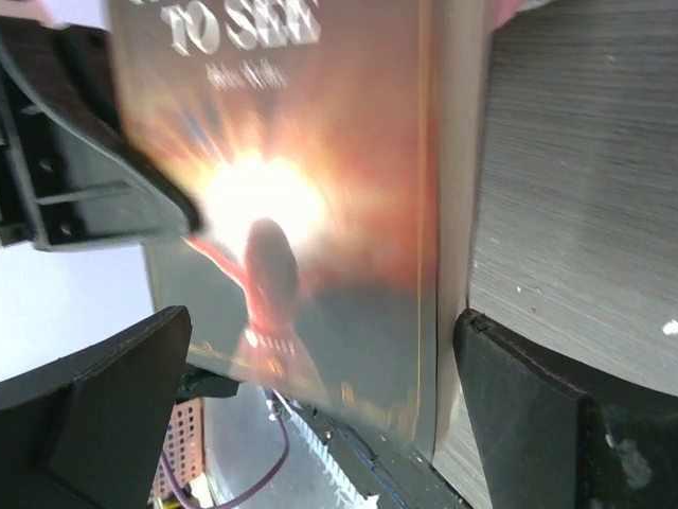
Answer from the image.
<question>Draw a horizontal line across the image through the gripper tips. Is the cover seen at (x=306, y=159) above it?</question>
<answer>Yes.</answer>
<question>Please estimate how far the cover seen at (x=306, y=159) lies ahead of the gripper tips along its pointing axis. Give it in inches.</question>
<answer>Around 1.5 inches to go.</answer>
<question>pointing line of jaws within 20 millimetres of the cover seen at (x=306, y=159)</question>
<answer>no</answer>
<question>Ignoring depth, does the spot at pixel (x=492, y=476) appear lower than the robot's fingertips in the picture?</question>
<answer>Yes.</answer>
